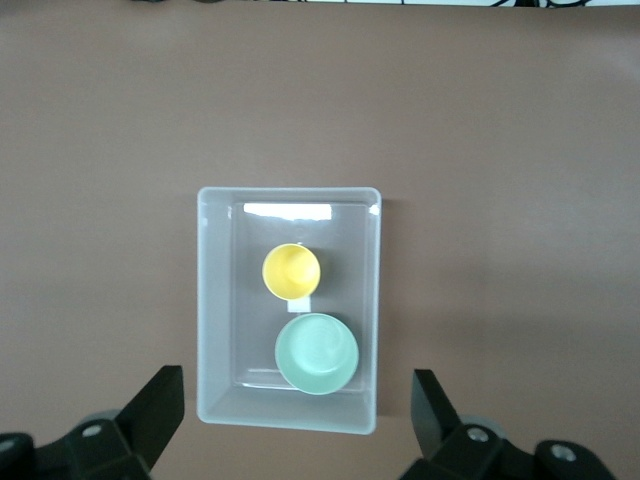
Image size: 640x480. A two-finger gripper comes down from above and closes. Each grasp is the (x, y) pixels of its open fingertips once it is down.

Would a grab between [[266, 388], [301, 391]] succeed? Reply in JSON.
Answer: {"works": false, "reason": "finger_hits_object"}

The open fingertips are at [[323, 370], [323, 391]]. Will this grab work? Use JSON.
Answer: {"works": false, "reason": "blocked"}

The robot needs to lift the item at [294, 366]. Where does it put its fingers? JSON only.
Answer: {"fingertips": [[268, 355], [305, 356]]}

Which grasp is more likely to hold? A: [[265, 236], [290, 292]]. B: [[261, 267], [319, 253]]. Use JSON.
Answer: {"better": "B", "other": "finger_hits_object"}

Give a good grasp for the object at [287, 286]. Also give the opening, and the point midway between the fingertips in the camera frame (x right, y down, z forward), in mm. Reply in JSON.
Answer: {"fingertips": [[281, 243], [308, 298]], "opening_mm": 90, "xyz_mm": [-42, 39, 571]}

